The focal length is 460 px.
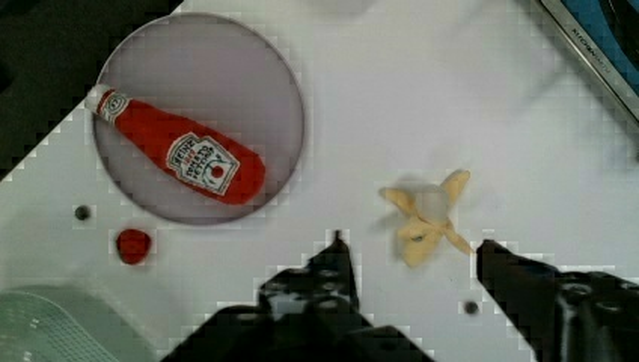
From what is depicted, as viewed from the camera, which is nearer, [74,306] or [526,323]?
[526,323]

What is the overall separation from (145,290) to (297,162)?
242 millimetres

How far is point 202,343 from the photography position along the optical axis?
9.5 cm

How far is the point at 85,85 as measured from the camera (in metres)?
1.300

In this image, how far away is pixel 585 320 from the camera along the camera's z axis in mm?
114

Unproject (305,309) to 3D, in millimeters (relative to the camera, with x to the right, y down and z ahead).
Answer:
(-5, 31, 109)

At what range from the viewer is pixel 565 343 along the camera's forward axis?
121 mm

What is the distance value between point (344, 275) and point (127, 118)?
44.9cm

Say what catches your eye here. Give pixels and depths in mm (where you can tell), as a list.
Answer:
- big white table (421,97)
- small pale-yellow peeled banana (427,217): 541 mm

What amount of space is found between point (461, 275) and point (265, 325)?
0.484m

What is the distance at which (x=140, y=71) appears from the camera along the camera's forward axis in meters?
0.553

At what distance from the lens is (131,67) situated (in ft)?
1.806

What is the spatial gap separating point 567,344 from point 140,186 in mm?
521

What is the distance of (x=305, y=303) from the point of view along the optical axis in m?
0.111

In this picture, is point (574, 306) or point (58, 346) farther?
point (58, 346)

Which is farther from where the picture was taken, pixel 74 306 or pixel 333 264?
pixel 74 306

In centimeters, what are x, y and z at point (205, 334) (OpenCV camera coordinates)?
(-2.6, 3.4, 9.9)

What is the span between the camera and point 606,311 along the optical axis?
0.109 meters
